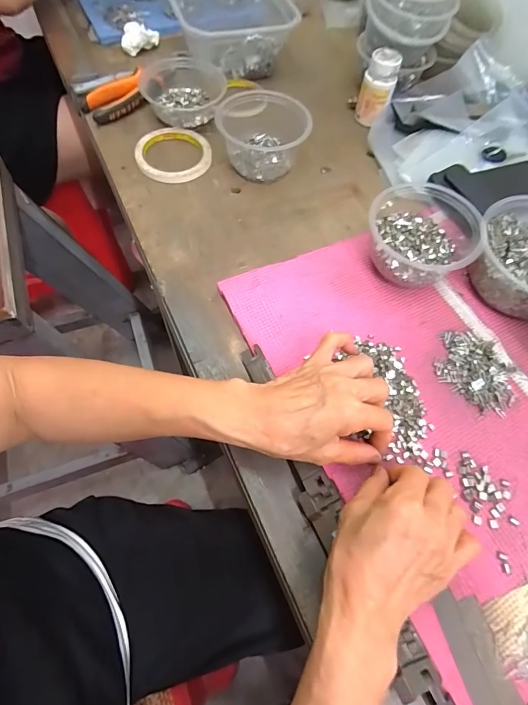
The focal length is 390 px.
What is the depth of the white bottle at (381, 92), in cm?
54.6
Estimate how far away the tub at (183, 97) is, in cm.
53.7
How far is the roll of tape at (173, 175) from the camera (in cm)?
51.4
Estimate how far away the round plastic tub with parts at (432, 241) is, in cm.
41.9
